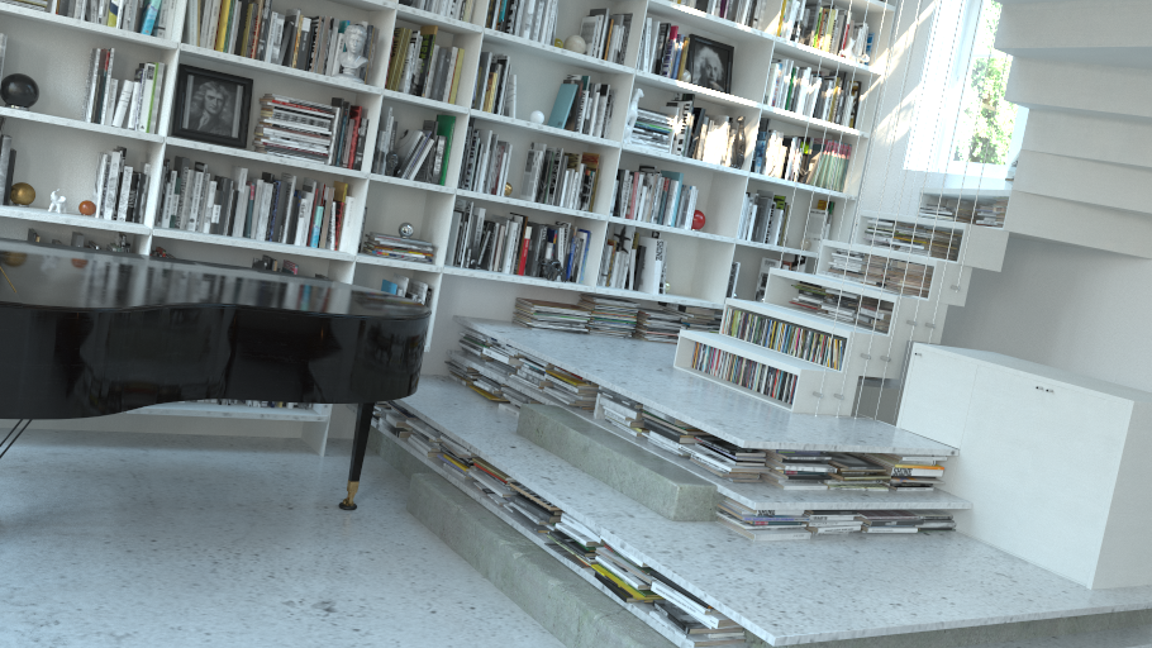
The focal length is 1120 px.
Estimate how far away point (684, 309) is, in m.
6.195
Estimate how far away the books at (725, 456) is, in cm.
400.4
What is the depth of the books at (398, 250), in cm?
518.3
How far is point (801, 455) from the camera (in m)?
4.034
